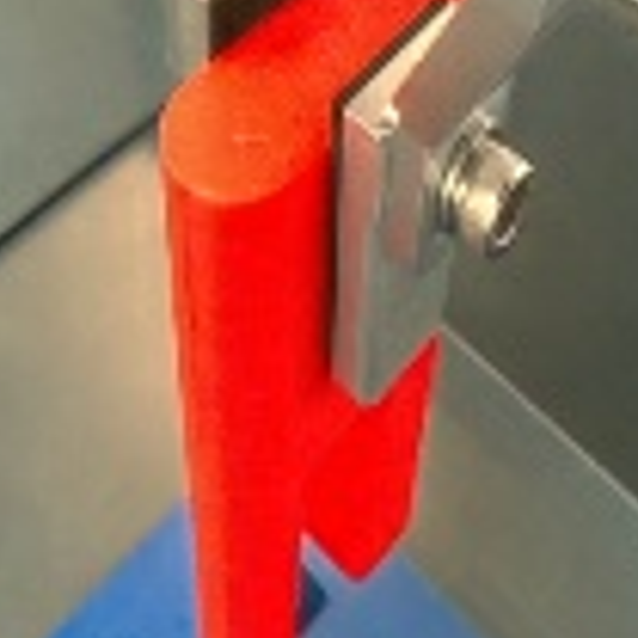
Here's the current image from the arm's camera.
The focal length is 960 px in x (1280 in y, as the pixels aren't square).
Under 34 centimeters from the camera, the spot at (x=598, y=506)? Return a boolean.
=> false
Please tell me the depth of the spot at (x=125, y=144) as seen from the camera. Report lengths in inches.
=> 23.1 inches
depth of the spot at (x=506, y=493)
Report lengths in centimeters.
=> 46.0 centimeters
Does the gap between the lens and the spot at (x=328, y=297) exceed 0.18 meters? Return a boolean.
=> false
